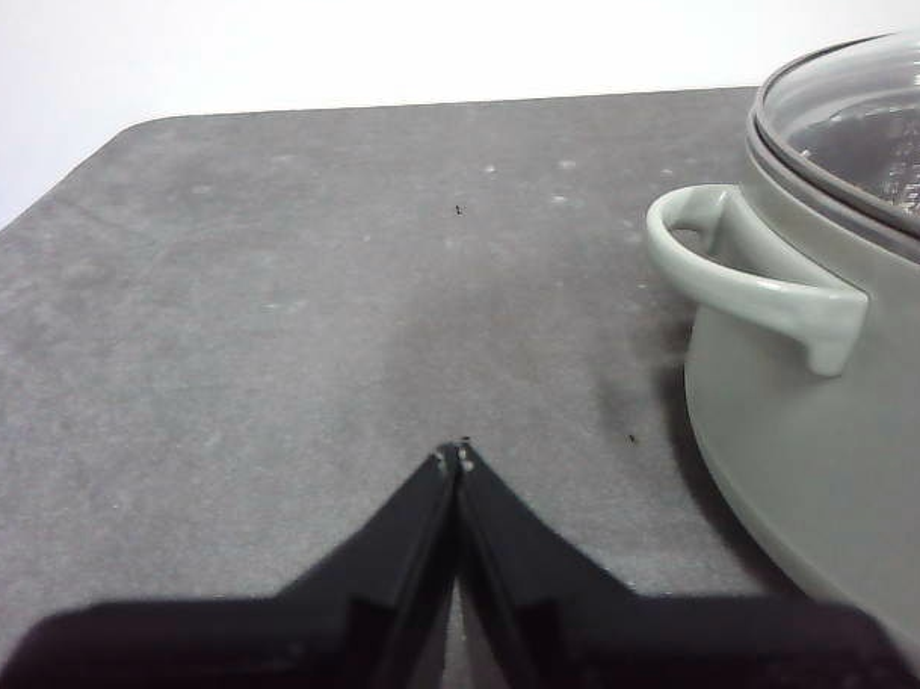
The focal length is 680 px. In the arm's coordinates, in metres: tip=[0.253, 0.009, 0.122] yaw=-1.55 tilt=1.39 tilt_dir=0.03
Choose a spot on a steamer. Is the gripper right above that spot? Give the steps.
Steamer: pixel (830, 401)
Spot straight below the gripper: below the image
Gap right in the image ~ 0.099 m
Gap up in the image ~ 0.047 m
Image right, in the arm's axes = (cos(yaw), sin(yaw)) = (cos(-1.55), sin(-1.55)) = (0.021, -1.000)
Image up, in the arm's axes = (-sin(yaw), cos(yaw)) = (1.000, 0.021)
Move = gap right * image right + gap up * image up = 0.099 * (0.021, -1.000) + 0.047 * (1.000, 0.021) = (0.049, -0.098) m
Target = tip + move = (0.253, 0.009) + (0.049, -0.098) = (0.302, -0.089) m
Distance to move = sqrt(0.049**2 + (-0.098)**2) = 0.110 m
Lined up (within 0.02 m)? 0.110 >= 0.02, so no
